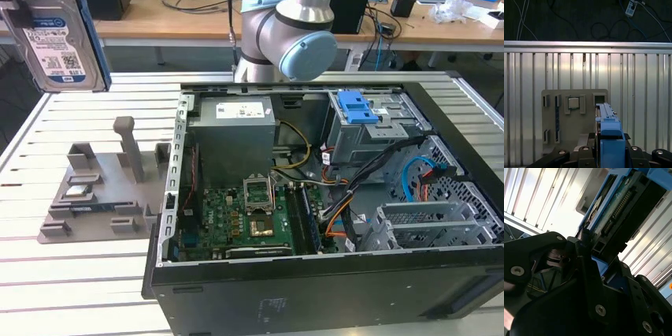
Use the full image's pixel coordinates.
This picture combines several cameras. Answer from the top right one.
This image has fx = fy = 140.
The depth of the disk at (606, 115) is sixteen centimetres.
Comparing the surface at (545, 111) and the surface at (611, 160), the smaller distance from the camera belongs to the surface at (611, 160).
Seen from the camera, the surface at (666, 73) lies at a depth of forty-four centimetres.
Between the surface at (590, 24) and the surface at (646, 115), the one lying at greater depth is the surface at (590, 24).
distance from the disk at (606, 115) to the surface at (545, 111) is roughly thirty-three centimetres
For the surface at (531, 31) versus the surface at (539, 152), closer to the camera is the surface at (539, 152).
